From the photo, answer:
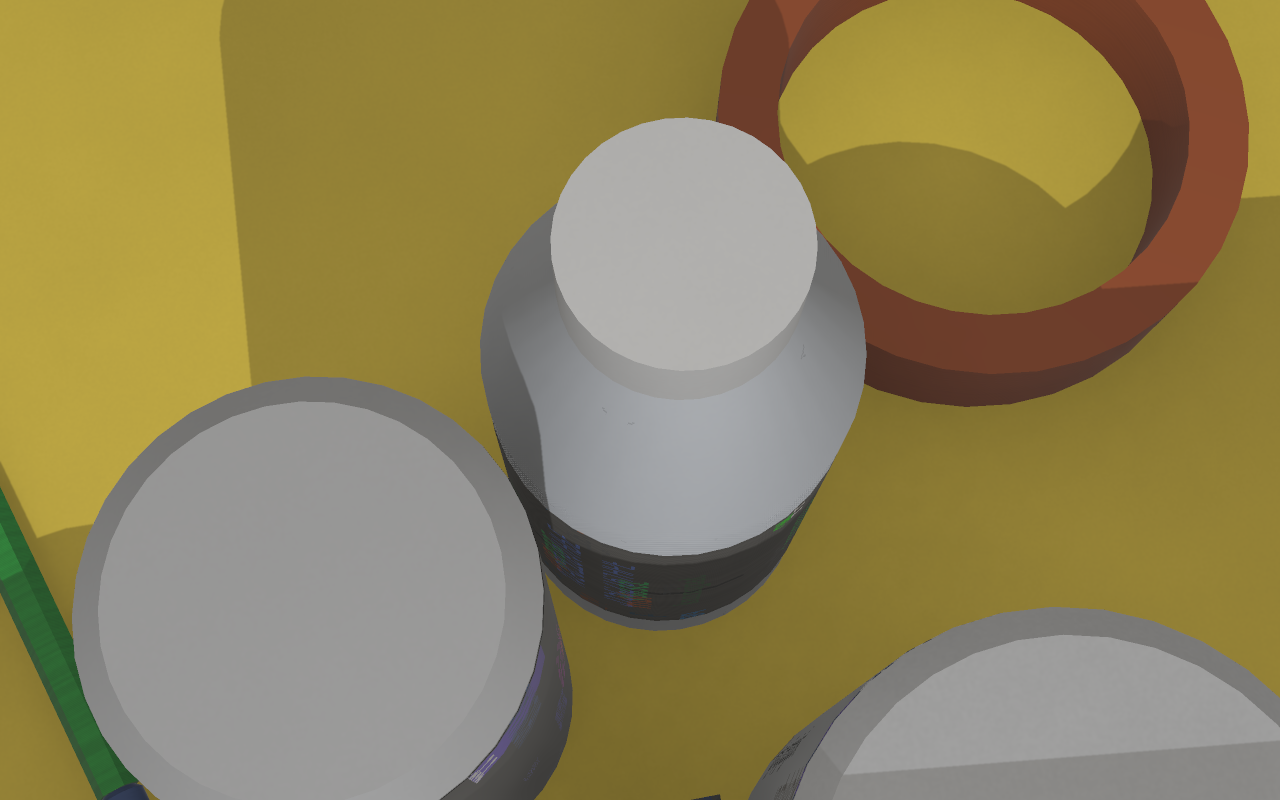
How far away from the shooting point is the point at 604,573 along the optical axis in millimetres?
278

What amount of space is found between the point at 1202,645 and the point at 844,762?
0.048 meters

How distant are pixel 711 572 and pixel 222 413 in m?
0.091

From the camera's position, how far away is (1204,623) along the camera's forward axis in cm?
33.5

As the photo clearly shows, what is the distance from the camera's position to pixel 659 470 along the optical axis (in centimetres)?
22.7

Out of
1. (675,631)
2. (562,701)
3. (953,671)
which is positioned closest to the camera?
(953,671)

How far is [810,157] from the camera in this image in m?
0.357

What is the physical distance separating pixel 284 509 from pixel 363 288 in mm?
151

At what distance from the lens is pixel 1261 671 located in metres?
0.333

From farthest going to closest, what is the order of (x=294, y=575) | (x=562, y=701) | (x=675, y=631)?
(x=675, y=631)
(x=562, y=701)
(x=294, y=575)

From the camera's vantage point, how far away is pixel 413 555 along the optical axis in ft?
0.661

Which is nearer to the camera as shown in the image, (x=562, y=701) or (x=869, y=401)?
(x=562, y=701)

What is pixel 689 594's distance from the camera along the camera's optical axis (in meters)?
0.290

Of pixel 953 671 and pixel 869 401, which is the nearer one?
pixel 953 671

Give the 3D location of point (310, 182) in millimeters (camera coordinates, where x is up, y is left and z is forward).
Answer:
(43, 65, 355)

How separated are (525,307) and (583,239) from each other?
0.097 feet

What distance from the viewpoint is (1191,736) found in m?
0.221

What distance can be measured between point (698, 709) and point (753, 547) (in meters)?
0.077

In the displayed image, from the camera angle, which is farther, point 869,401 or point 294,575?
point 869,401

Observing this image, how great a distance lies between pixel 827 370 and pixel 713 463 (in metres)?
0.020

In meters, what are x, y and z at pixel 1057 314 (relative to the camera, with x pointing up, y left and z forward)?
(0.015, -0.075, 0.324)

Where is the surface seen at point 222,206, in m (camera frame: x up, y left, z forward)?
(0.038, 0.081, 0.353)

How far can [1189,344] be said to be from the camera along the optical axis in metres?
0.348
